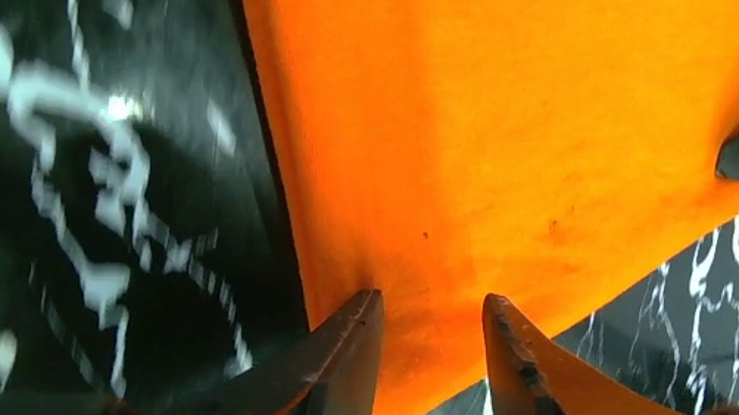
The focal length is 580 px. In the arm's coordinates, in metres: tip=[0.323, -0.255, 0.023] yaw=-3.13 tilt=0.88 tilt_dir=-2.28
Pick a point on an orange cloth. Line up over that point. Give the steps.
Orange cloth: pixel (510, 66)
Going straight down, the gripper lands at: (406, 302)
Offset right in the picture ≈ 0.032 m
Offset up in the picture ≈ 0.063 m
Picture right, in the arm's axes = (cos(yaw), sin(yaw)) = (cos(-3.13), sin(-3.13)) = (-1.000, -0.012)
Picture up, in the arm's axes = (-sin(yaw), cos(yaw)) = (0.012, -1.000)
Move = offset right × picture right + offset up × picture up = 0.032 × (-1.000, -0.012) + 0.063 × (0.012, -1.000) = (-0.031, -0.063) m
New position = tip + move = (0.323, -0.255) + (-0.031, -0.063) = (0.292, -0.318) m
Length of the move = √((-0.031)² + (-0.063)²) = 0.070 m
Lined up already (within 0.02 m)? 0.070 ≥ 0.02, so no
